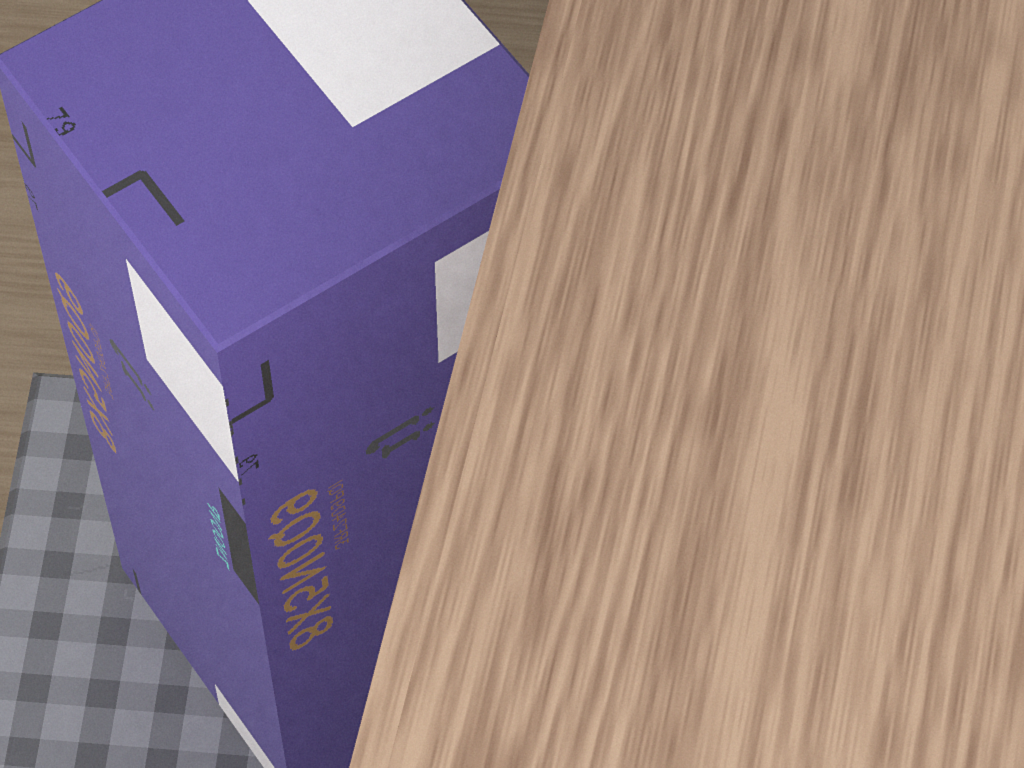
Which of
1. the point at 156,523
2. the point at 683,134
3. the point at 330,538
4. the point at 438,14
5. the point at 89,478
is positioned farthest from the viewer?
the point at 89,478

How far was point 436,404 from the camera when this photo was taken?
50.6 centimetres

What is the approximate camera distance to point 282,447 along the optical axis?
19.01 inches

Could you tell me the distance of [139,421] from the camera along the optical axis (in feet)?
1.740

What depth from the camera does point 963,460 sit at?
324 mm

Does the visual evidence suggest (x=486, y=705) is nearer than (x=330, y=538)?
Yes

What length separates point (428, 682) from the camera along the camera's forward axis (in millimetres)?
310

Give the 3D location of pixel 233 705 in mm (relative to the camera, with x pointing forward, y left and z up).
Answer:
(605, 59, -68)

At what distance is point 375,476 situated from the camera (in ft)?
1.682

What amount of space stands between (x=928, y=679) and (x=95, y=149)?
0.670 feet

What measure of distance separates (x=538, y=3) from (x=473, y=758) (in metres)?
1.243

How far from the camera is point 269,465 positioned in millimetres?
485

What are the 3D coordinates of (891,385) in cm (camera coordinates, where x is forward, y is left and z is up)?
(32.9, -4.4, 0.0)

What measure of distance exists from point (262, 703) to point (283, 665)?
0.027 metres

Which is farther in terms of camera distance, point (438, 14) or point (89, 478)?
point (89, 478)

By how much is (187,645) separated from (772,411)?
310 mm

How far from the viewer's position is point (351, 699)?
1.911 ft

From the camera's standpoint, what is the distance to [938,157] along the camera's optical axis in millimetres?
345

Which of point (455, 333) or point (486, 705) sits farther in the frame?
point (455, 333)

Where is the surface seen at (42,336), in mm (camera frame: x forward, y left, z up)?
(1418, 233, 24)

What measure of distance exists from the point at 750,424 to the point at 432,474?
3.7 cm

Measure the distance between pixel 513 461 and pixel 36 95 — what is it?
0.176 meters

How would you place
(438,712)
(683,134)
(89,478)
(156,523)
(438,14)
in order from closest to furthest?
(438,712), (683,134), (438,14), (156,523), (89,478)
